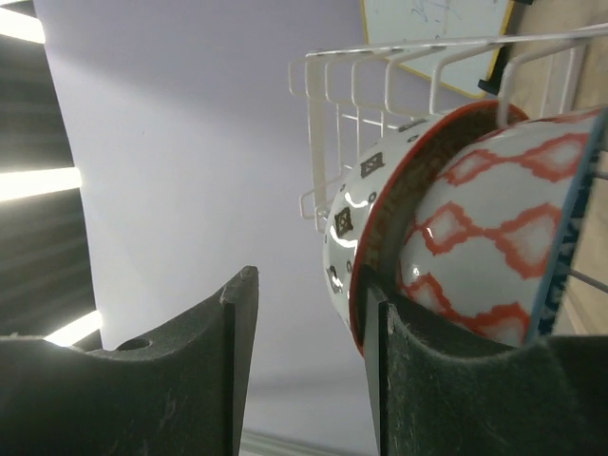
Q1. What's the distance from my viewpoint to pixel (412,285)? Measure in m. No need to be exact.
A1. 0.11 metres

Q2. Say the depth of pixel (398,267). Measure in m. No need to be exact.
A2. 0.12 metres

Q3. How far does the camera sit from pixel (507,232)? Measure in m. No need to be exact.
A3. 0.09 metres

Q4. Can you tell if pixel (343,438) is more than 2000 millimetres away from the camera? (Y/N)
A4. N

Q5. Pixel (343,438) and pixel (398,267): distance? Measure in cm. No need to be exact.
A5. 89 centimetres

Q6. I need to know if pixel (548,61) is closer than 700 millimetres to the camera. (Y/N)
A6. Y

